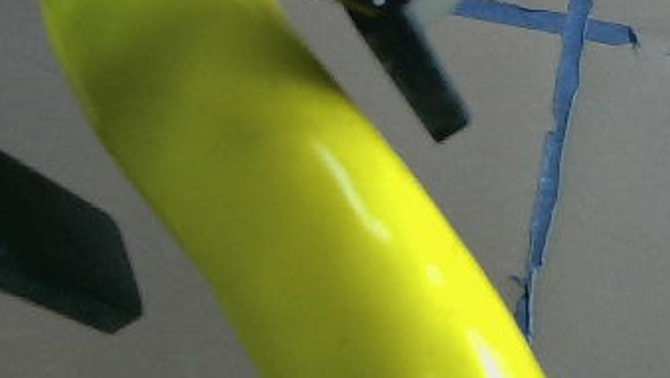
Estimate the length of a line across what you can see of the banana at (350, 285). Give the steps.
Real size ≈ 3.4 cm
Edges: (241, 342), (455, 231)
Apparent size = sqrt((455 - 241)^2 + (342 - 231)^2) = 241 px
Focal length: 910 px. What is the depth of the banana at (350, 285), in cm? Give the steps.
Depth = focal length * real size / apparent size = 910 * 3.4 / 241 = 12.8 cm
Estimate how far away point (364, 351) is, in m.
0.118
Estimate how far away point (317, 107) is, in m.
0.132
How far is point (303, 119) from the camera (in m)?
0.130
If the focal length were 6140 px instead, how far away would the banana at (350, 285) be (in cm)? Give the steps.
Depth = focal length * real size / apparent size = 6140 * 3.4 / 241 = 86.6 cm
